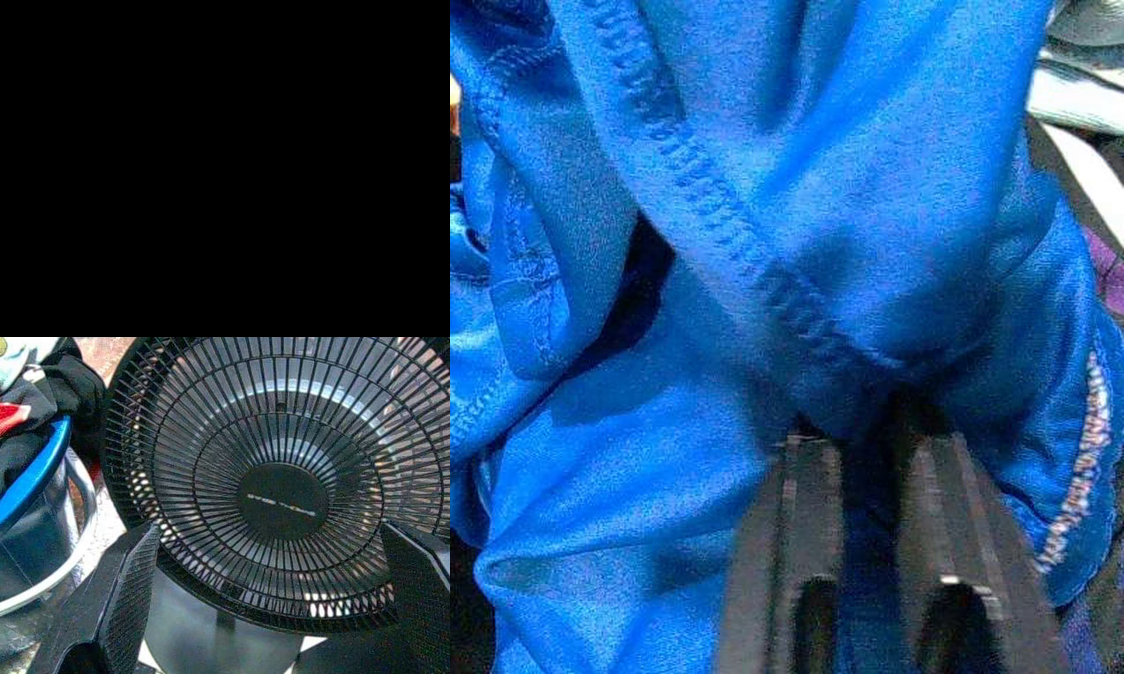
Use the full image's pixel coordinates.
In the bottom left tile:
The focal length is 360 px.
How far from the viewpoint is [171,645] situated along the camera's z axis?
2.077ft

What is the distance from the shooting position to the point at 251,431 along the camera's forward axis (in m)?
0.28

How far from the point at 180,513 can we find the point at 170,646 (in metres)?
0.39

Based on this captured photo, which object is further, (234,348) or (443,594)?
(234,348)

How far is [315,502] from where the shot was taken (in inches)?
11.53

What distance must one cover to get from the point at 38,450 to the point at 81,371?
67 millimetres

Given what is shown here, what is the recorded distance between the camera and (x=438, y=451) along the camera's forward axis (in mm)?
241

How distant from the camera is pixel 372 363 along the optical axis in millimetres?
238

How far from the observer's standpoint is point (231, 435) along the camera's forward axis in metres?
0.29

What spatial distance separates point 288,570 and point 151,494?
0.14 m

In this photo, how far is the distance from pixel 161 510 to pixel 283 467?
121mm

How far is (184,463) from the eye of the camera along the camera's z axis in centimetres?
31.1

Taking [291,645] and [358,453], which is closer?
[358,453]

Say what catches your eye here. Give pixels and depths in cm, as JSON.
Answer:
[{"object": "heaped basket", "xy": [12, 491], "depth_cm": 22.5}]

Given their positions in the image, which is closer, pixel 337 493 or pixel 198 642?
pixel 337 493

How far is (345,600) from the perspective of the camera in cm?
31.9

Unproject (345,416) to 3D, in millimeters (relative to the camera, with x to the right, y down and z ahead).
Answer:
(87, -65, 252)

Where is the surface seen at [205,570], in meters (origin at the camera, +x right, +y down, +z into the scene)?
(-0.018, 0.062, 0.346)
